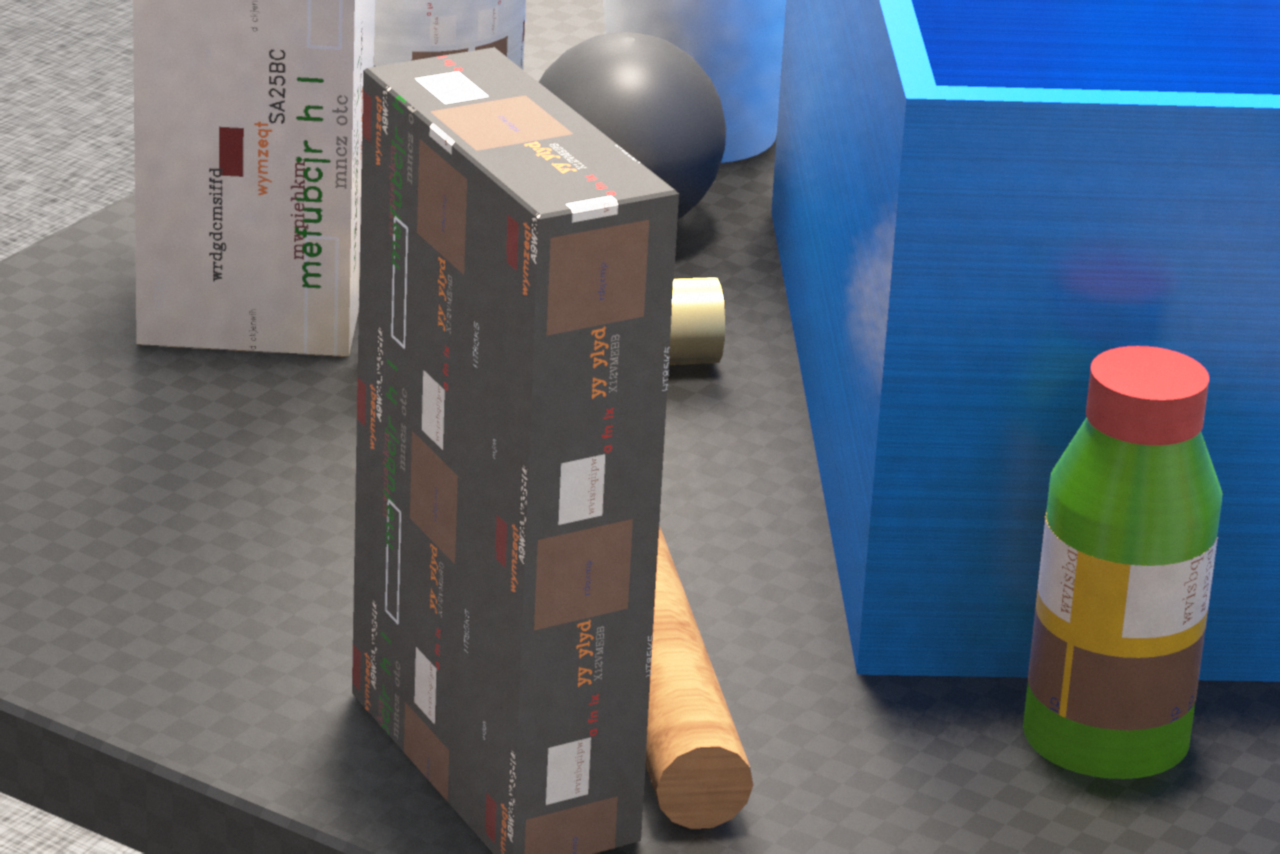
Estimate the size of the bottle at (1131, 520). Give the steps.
Real size ≈ 11.4 cm
Edge pixels: (1101, 776), (1153, 347)
Size in the image = √((1153 − 1101)² + (776 − 347)²) = 432 px
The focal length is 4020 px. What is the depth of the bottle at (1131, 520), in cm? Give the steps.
Distance = focal length × real size / size in the image = 4020 × 11.4 / 432 = 106.1 cm
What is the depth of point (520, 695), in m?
0.974
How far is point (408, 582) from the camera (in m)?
1.022
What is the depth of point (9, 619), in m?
1.097
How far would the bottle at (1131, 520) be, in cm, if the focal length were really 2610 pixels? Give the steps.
Distance = focal length × real size / size in the image = 2610 × 11.4 / 432 = 68.9 cm
